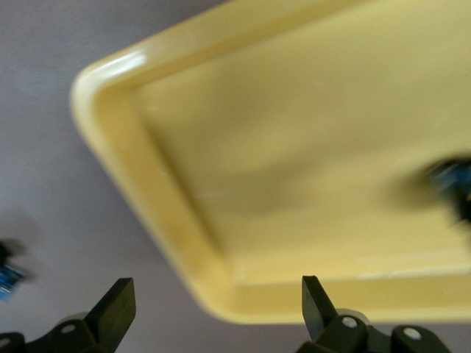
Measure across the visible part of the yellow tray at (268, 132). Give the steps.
True span ≈ 22.0 cm
Edge pixels: (101, 161), (434, 161)
Apparent span = 434 - 101 = 333 px
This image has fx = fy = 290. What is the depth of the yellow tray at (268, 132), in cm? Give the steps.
Distance from the camera = focal length * true span / apparent span = 290 * 22.0 / 333 = 19.2 cm
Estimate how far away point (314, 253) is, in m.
0.251
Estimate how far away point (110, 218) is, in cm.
27.5
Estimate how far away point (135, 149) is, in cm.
20.0
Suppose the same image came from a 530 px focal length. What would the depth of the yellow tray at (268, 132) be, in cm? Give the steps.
Distance from the camera = focal length * true span / apparent span = 530 * 22.0 / 333 = 35.0 cm
